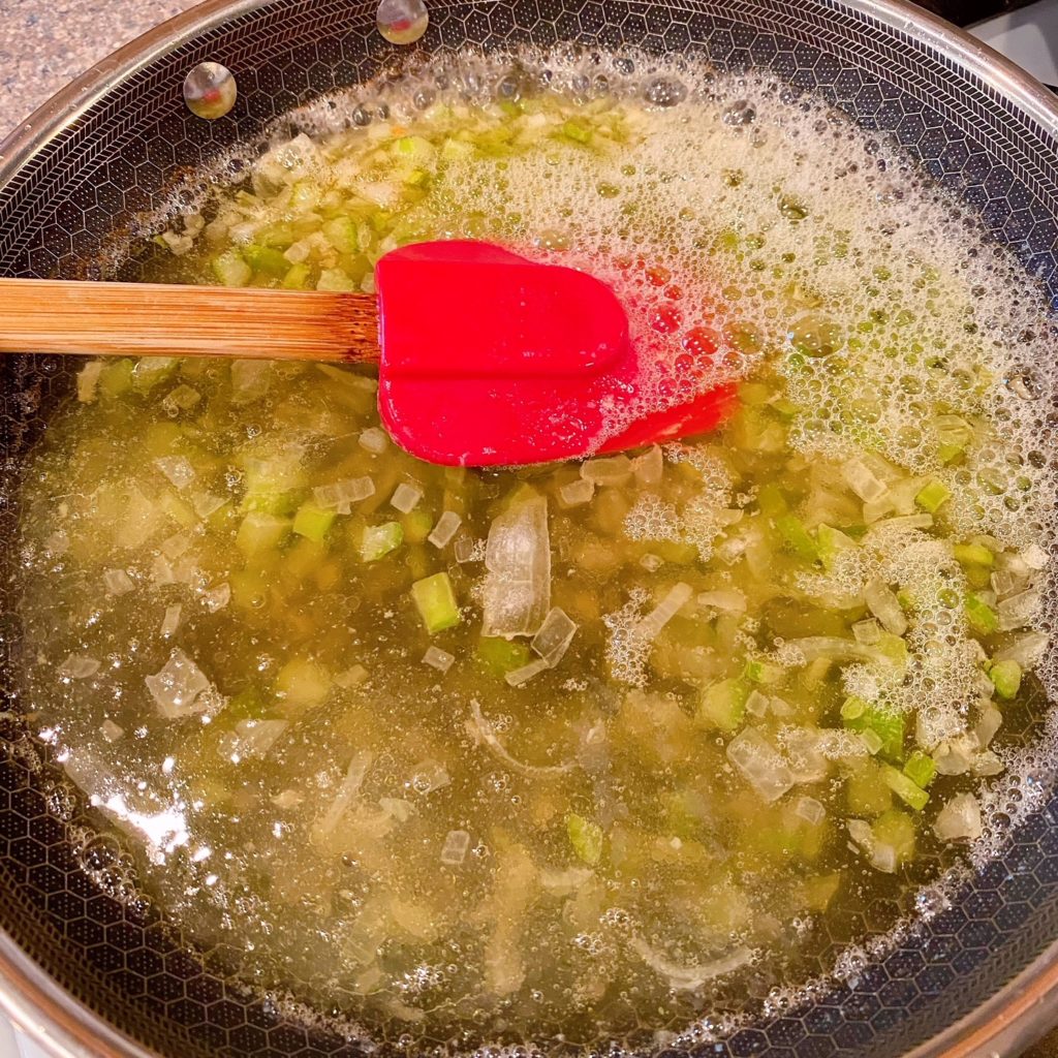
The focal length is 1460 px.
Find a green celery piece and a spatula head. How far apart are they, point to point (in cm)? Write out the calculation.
Green celery piece: pixel (877, 724), depth ~ 35.1 cm
Spatula head: pixel (509, 358), depth ~ 36.1 cm
Difference across the image ~ 12.6 cm
Depth difference = 36.1 - 35.1 = 1.0 cm
Distance = sqrt(difference across the image**2 + depth difference**2) = sqrt(12.6**2 + 1.0**2) = 12.6 cm
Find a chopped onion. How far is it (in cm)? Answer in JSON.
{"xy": [518, 570], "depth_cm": 36.2}
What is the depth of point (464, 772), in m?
0.348
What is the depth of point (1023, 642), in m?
0.362
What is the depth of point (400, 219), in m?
0.402
